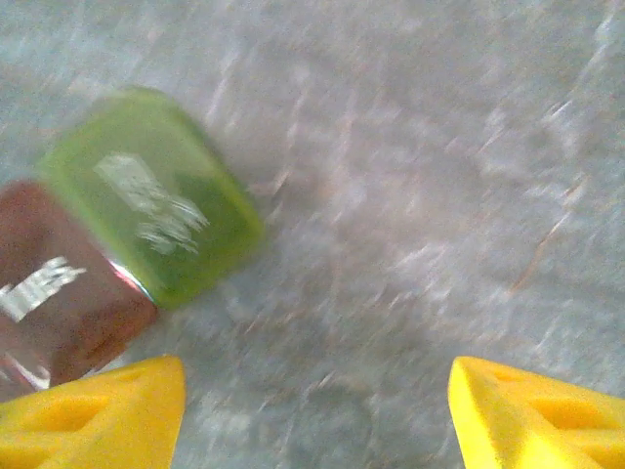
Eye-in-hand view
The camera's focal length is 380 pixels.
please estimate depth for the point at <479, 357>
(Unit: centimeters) 11.6
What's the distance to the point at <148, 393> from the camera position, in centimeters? 7.5
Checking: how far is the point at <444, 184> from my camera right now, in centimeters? 11.1
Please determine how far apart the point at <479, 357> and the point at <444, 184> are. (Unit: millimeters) 54
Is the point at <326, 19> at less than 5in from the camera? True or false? true
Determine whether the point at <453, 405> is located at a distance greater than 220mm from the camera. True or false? false
